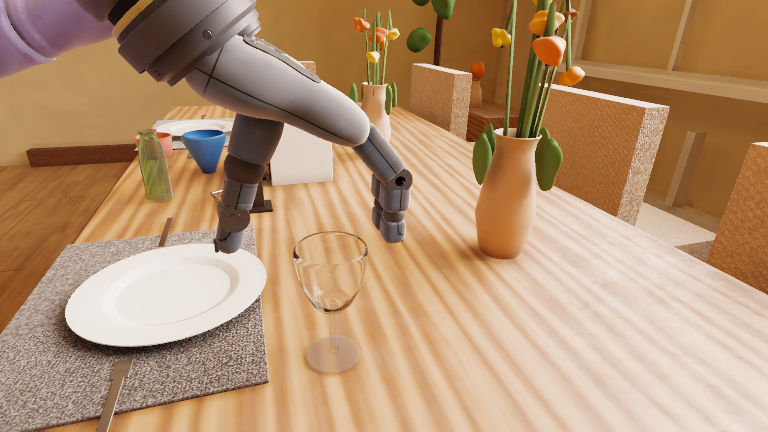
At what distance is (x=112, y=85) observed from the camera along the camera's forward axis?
3497 mm

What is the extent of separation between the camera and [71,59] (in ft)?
10.977

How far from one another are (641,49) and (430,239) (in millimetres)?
2872

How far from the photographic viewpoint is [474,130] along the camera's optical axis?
3192 mm

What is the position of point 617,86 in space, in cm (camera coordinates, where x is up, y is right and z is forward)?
(94.2, 169.9, 309.9)

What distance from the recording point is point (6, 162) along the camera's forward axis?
11.427 ft

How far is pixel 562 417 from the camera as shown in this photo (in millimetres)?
467

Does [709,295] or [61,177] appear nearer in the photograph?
[709,295]

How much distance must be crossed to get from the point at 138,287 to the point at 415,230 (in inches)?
19.94

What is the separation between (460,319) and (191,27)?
1.764 ft

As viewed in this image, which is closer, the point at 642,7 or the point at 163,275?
the point at 163,275

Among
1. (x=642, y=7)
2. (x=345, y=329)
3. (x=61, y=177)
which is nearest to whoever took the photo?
(x=345, y=329)

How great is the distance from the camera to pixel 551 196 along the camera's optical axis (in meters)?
1.091

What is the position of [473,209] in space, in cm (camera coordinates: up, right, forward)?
(1.5, 21.0, 99.8)

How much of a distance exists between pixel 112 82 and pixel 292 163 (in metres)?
3.255

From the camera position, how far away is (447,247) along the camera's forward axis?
822 millimetres

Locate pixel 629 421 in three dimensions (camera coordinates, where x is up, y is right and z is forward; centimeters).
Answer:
(-22.4, 26.8, 46.4)

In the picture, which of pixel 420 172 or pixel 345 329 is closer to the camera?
pixel 345 329

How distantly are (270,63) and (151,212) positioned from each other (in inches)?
34.44

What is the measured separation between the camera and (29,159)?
135.37 inches

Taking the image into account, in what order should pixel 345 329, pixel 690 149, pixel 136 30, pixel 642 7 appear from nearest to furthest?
pixel 136 30 → pixel 345 329 → pixel 690 149 → pixel 642 7

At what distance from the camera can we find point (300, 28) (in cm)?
376.0

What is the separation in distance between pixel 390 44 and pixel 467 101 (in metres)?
2.354
